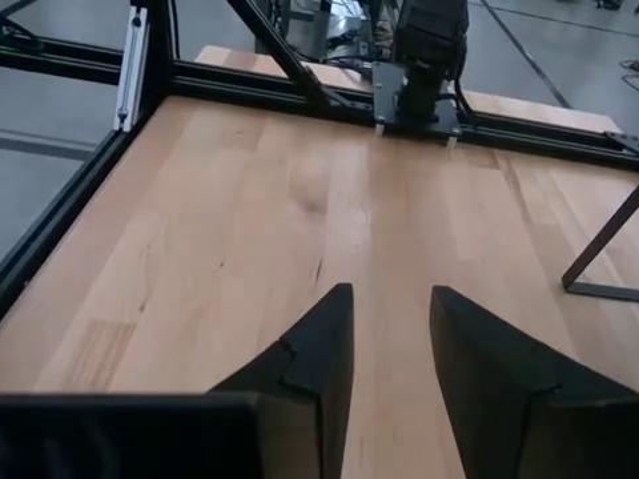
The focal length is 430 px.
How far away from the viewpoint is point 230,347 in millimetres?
336

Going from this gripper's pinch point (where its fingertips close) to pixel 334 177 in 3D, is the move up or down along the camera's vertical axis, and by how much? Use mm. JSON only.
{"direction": "up", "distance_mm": 93}

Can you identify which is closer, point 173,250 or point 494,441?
point 494,441

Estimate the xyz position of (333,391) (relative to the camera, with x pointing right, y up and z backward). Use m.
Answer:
(0.003, -0.026, -0.072)

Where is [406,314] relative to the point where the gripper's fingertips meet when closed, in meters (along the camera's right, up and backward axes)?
(0.060, -0.049, -0.272)

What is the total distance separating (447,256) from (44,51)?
60.1 cm

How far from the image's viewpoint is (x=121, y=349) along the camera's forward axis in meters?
0.33

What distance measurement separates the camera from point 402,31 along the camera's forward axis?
1.738 feet

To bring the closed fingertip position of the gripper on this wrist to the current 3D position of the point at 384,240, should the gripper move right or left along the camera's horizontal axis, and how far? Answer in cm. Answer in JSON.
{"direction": "right", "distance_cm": 5.0}

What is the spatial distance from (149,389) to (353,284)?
187 millimetres

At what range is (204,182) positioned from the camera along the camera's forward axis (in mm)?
479

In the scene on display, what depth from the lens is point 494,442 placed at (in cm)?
6.7

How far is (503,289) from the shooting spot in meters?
0.42

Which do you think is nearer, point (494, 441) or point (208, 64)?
point (494, 441)

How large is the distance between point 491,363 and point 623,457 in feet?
0.09

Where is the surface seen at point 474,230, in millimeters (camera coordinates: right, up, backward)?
(178, 10, -478)

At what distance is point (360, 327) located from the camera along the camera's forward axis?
36.3 centimetres

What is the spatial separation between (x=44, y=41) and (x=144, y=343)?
1.662ft

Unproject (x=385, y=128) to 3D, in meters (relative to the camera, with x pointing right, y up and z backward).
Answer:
(0.094, 0.156, -0.597)

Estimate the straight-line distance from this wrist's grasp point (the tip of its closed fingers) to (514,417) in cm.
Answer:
5.0

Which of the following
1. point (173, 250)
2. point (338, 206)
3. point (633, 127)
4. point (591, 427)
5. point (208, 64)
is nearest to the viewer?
point (591, 427)

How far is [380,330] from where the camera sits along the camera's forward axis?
1.192ft

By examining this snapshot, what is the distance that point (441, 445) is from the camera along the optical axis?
0.30 m

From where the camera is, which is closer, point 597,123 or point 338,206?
point 338,206

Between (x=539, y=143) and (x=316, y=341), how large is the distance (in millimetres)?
656

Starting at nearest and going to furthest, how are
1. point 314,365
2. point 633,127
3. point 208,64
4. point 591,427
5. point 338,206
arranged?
point 591,427 → point 314,365 → point 338,206 → point 208,64 → point 633,127
